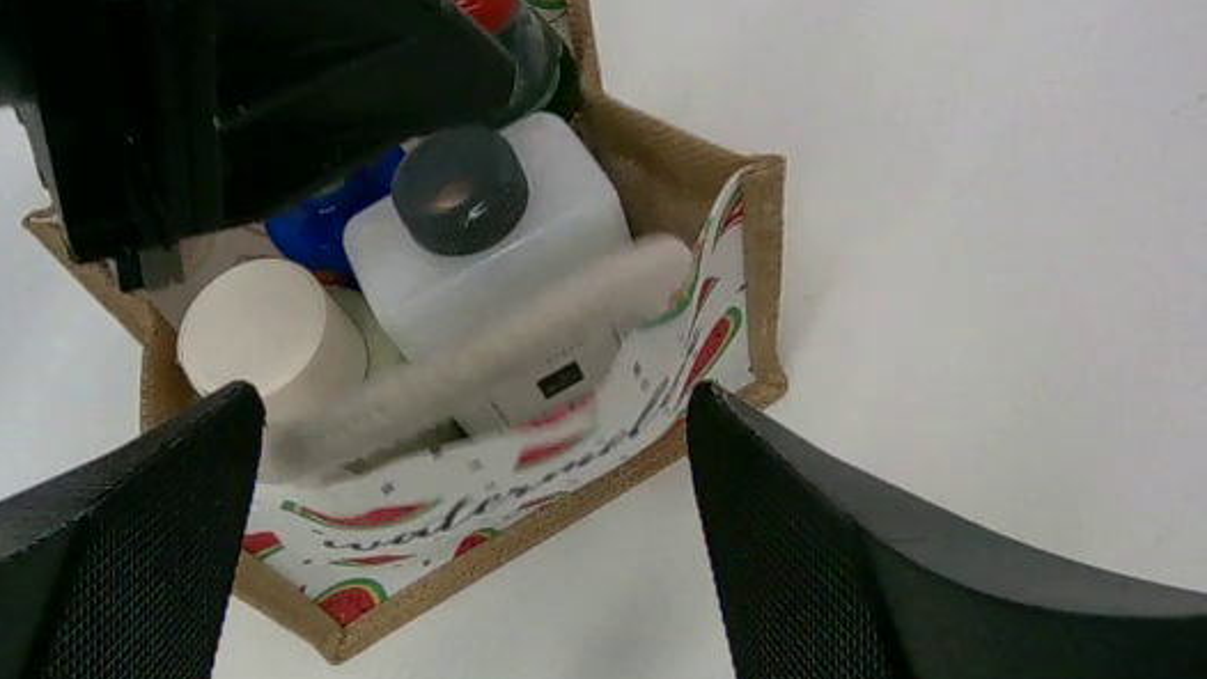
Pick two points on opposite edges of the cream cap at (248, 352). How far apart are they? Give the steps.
Physical size ~ 4.7 cm
Edges: (194, 384), (335, 303)
Apparent size = sqrt((335 - 194)**2 + (384 - 303)**2) = 163 px
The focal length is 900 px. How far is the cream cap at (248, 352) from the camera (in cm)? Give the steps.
Depth = focal length * physical size / apparent size = 900 * 4.7 / 163 = 26.0 cm
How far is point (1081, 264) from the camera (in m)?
0.358
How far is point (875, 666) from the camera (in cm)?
8.1
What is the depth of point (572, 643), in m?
0.336
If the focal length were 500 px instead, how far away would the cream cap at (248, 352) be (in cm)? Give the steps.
Depth = focal length * physical size / apparent size = 500 * 4.7 / 163 = 14.4 cm
